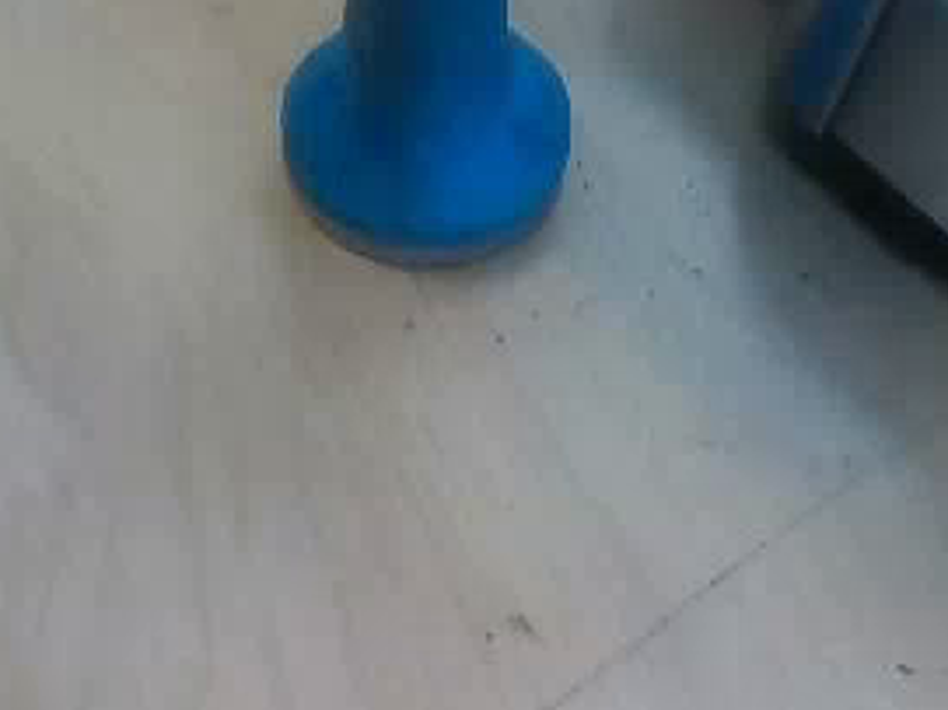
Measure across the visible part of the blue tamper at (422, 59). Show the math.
Real size ≈ 4.1 cm
Opposite edges: (309, 59), (543, 59)
Apparent size = 543 − 309 = 234 px
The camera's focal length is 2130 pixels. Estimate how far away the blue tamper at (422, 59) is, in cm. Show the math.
Depth = focal length × real size ÷ apparent size = 2130 × 4.1 ÷ 234 = 37.3 cm
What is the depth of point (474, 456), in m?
0.342
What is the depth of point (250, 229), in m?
0.371
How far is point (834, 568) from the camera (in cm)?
32.8
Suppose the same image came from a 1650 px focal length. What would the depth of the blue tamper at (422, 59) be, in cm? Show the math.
Depth = focal length × real size ÷ apparent size = 1650 × 4.1 ÷ 234 = 28.9 cm
